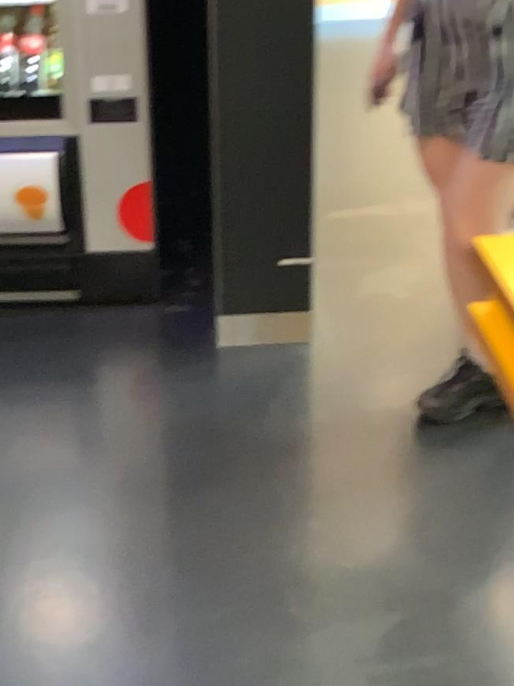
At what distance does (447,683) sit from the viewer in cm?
215

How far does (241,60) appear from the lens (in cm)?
286

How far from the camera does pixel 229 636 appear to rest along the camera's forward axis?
2247 mm

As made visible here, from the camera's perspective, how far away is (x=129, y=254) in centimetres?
346

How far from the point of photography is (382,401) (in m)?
2.96

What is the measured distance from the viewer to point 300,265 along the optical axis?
3263 millimetres

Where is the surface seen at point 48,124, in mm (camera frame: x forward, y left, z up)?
(3219, 552, 575)

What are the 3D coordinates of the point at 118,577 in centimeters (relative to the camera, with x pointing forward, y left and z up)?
(239, 27, -45)

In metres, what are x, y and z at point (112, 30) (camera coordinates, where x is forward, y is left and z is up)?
(3.10, 0.37, 0.79)

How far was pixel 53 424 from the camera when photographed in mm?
2883

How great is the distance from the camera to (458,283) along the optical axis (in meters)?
2.92

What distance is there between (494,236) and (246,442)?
0.95 meters

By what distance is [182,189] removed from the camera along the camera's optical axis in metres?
3.87
